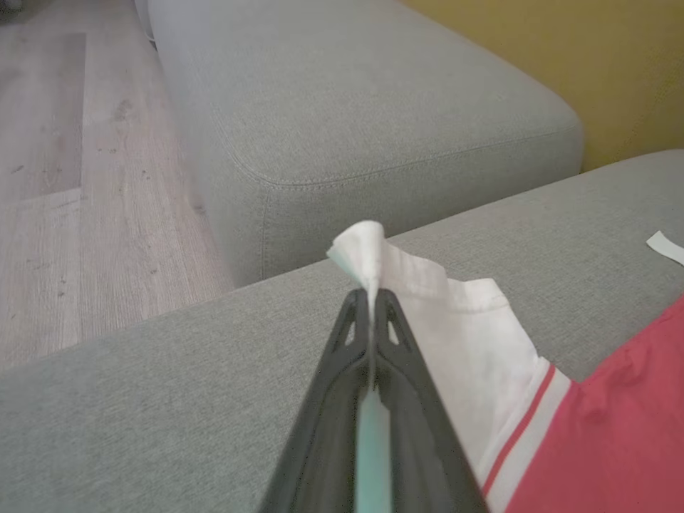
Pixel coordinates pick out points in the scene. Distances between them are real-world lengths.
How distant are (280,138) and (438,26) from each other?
549 mm

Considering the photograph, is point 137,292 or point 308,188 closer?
point 308,188

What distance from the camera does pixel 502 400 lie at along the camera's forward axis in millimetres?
149

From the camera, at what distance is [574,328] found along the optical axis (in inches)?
7.82

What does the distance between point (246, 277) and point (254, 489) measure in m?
0.315

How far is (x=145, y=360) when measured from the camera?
0.201 m

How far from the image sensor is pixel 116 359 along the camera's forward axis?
203 mm

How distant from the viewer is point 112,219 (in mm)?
797

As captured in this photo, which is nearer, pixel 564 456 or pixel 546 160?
pixel 564 456

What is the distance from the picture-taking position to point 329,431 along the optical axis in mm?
60

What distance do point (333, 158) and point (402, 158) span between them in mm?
81

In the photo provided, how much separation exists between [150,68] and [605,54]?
4.694 feet

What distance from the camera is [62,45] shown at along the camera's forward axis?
1457 millimetres

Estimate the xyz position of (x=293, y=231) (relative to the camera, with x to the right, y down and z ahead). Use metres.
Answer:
(-0.051, -0.027, 0.382)

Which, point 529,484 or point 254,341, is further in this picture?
point 254,341

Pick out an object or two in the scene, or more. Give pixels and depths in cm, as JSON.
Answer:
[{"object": "floor", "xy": [0, 179], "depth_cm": 87.5}]

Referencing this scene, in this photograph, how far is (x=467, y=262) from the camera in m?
0.249

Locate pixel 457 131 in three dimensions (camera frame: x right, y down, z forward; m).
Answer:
(0.145, -0.158, 0.433)
